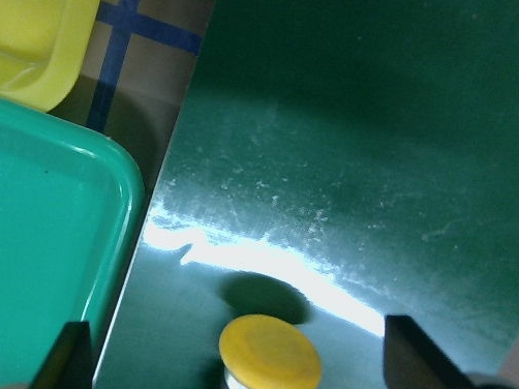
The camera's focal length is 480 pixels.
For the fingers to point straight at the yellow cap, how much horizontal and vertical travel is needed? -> Right by 1.5 cm, then down by 1.7 cm.
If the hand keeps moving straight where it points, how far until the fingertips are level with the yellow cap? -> About 1.3 cm.
